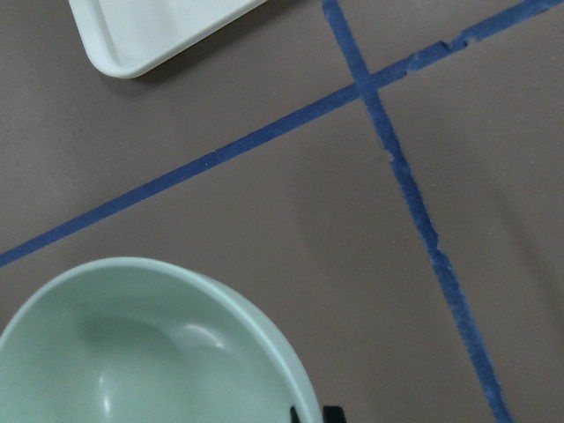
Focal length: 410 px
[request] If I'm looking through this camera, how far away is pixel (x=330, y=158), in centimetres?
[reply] 24.9
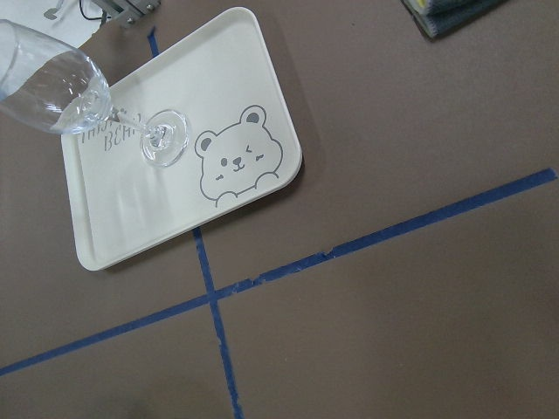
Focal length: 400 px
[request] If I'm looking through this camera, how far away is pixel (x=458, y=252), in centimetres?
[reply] 32.8
